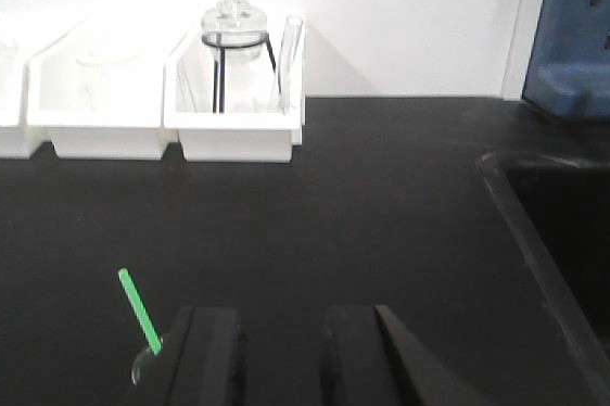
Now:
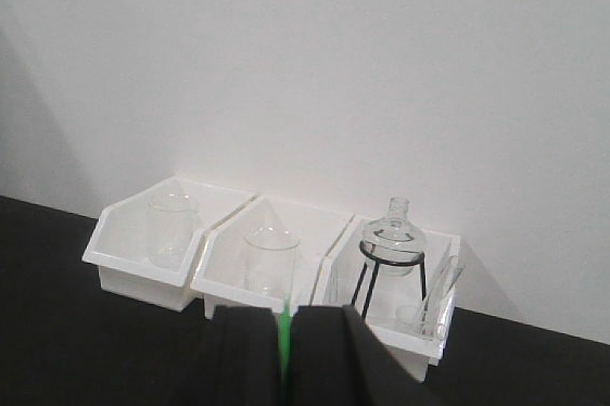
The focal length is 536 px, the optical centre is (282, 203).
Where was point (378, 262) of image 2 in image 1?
[223, 50]
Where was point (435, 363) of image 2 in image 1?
[299, 141]
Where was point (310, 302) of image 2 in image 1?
[163, 107]
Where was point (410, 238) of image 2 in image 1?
[250, 15]
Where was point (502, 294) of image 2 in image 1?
[354, 71]
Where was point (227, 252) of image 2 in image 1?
[59, 78]
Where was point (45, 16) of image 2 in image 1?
out of view
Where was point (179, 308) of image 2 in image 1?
[26, 154]
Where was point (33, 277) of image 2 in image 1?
out of view
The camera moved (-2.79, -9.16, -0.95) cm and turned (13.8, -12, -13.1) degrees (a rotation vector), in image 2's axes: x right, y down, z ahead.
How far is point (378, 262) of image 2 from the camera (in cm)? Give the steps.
In image 1: (223, 50)
Lens distortion: small
With the camera's turn undone = (223, 50) rotated by (-13.8, 12, 13.1) degrees = (356, 186)
Shift in y = 186 − 262 = -76 px
Pixels from centre = 186 − 203 = -17 px
Depth = (focal length × move down − pixels from centre × move ahead) ÷ shift = (536 × (-9.16) − (-17) × (-0.95)) ÷ (-76) = (-4909.76 − 16.15) ÷ (-76) = -4925.91 ÷ (-76) = 64.8 cm
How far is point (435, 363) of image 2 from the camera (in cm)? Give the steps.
In image 1: (299, 141)
Lens distortion: small
With the camera's turn undone = (299, 141) rotated by (-13.8, 12, 13.1) degrees = (413, 289)
Shift in y = 289 − 363 = -74 px
Pixels from centre = 289 − 203 = 86 px
Depth = (focal length × move down − pixels from centre × move ahead) ÷ shift = (536 × (-9.16) − 86 × (-0.95)) ÷ (-74) = (-4909.76 − (-81.7)) ÷ (-74) = -4828.06 ÷ (-74) = 65.2 cm
